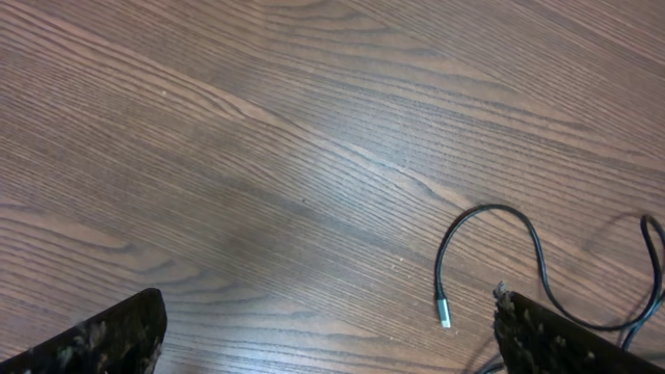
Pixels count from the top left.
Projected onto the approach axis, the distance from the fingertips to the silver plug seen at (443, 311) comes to 17.8 centimeters.
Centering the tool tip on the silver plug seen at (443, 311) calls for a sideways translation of 11.0 centimeters to the right.
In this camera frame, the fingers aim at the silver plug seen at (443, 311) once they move down.
